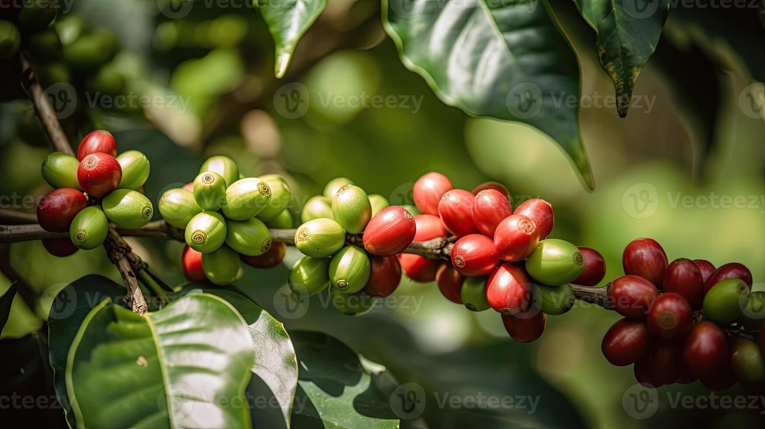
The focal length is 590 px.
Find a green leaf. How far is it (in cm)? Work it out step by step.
Pixel: (160, 365)
Opposite edges: (66, 373), (251, 359)
Size in the image = √((251 - 66)² + (373 - 359)²) = 186 px
Actual size ≈ 4.7 cm
Distance = focal length · actual size / size in the image = 590 · 4.7 / 186 = 14.9 cm
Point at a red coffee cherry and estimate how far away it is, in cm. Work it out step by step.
Pixel: (704, 348)
Opposite edges: (698, 377), (710, 322)
Size in the image = √((710 - 698)² + (377 - 322)²) = 56 px
Actual size ≈ 1.4 cm
Distance = focal length · actual size / size in the image = 590 · 1.4 / 56 = 14.8 cm
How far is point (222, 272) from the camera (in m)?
0.183
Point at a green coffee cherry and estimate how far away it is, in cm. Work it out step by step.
Pixel: (555, 262)
Opposite edges: (525, 265), (584, 261)
Size in the image = √((584 - 525)² + (265 - 261)²) = 59 px
Actual size ≈ 1.6 cm
Distance = focal length · actual size / size in the image = 590 · 1.6 / 59 = 16.0 cm
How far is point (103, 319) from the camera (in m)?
0.156
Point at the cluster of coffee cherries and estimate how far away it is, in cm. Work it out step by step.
Pixel: (227, 221)
Opposite edges: (186, 239), (288, 192)
Size in the image = √((288 - 186)² + (239 - 192)²) = 112 px
Actual size ≈ 3.3 cm
Distance = focal length · actual size / size in the image = 590 · 3.3 / 112 = 17.4 cm
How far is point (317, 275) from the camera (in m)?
0.178
